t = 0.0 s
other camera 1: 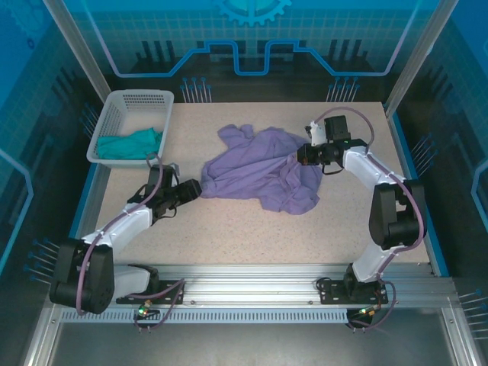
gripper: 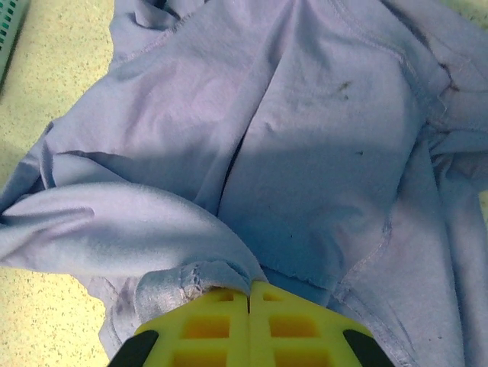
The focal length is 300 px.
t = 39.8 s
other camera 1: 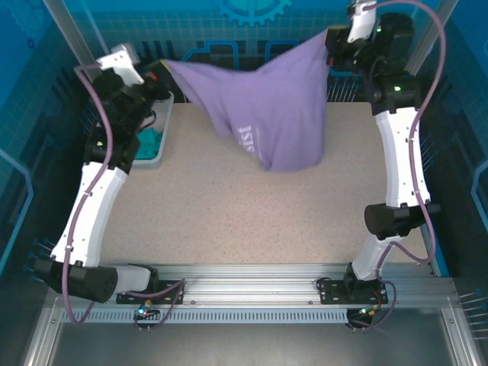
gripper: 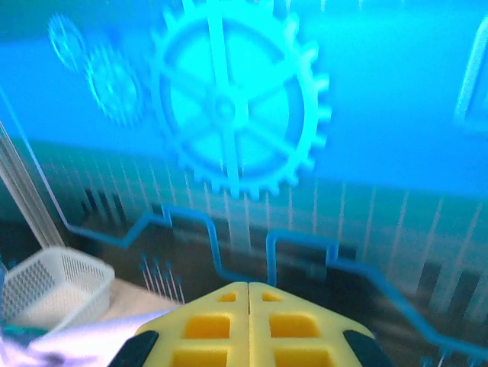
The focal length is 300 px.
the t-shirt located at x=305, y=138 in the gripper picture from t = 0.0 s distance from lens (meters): 0.200
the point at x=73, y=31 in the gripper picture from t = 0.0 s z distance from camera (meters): 0.371
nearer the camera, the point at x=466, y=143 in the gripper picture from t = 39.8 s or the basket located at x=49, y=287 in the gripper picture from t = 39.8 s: point at x=466, y=143 in the gripper picture from t = 39.8 s
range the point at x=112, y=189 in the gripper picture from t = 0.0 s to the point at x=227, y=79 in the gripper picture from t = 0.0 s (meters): 0.124
